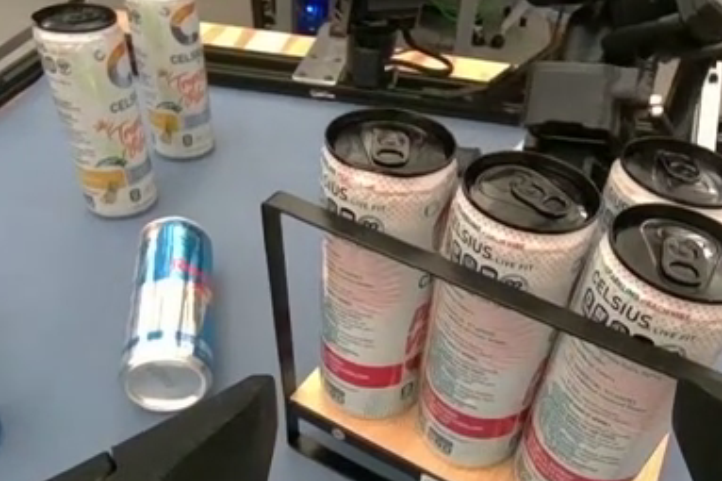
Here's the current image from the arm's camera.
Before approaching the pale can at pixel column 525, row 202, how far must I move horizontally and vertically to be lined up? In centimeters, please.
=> 2.8 to the right, 1.1 up
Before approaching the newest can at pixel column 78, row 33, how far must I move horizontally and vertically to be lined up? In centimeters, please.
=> 24.1 to the left, 8.4 up
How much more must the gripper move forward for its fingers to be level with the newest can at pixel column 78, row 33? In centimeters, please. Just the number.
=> 34.2
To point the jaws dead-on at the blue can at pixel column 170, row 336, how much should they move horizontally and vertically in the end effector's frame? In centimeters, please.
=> 15.7 to the left, 8.8 down
